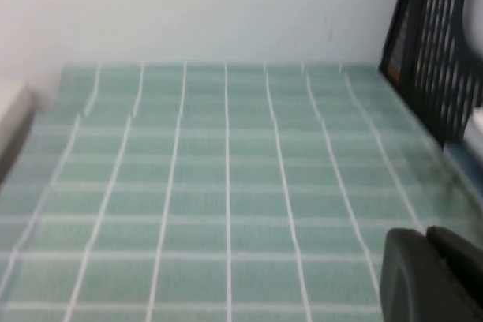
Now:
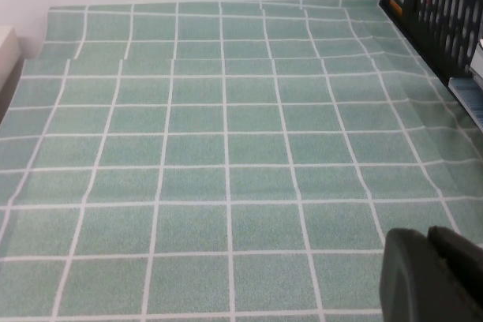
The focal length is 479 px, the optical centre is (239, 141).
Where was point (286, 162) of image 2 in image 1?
[287, 219]
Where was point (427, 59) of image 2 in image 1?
[423, 124]
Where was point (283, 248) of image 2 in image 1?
[282, 305]
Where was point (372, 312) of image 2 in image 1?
out of view
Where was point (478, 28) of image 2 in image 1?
[471, 98]
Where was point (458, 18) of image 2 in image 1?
[453, 87]
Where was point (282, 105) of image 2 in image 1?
[284, 164]
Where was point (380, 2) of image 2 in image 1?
[378, 70]
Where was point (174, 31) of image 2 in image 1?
[181, 90]
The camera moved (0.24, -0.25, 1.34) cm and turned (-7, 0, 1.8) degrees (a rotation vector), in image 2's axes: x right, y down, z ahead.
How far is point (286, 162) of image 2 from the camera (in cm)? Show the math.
Match in image 1: (287, 219)
Lens distortion: small
With the camera's turn undone = (287, 219) rotated by (7, 0, -1.8) degrees = (288, 158)
Disparity in y = 158 - 162 = -4 px, too small to triangulate
Depth by eye ≈ 37.9 cm
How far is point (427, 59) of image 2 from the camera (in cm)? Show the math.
Match in image 1: (423, 124)
Lens distortion: small
With the camera's turn undone = (423, 124) rotated by (7, 0, -1.8) degrees = (424, 59)
Disparity in x = 424 - 427 = -3 px, too small to triangulate
Depth by eye ≈ 50.3 cm
